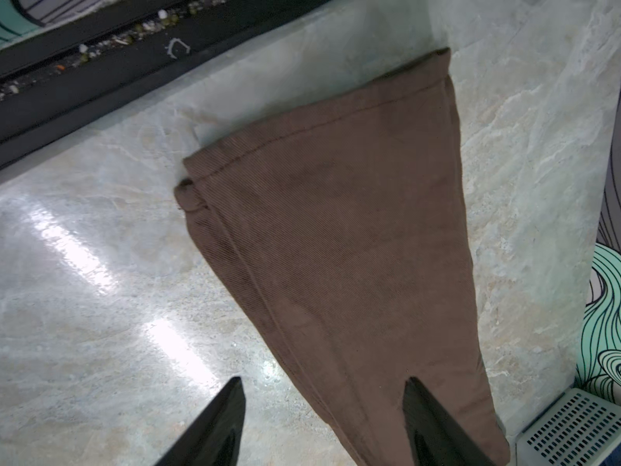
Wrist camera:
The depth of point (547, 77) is 244 mm.
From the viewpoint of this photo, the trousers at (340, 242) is 201 mm away.
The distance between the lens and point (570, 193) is 320 mm.
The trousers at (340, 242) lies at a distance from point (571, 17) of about 290 mm.
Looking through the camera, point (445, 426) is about 66 mm away.
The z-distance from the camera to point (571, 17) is 231 mm.
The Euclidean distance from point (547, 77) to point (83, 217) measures 391 mm.
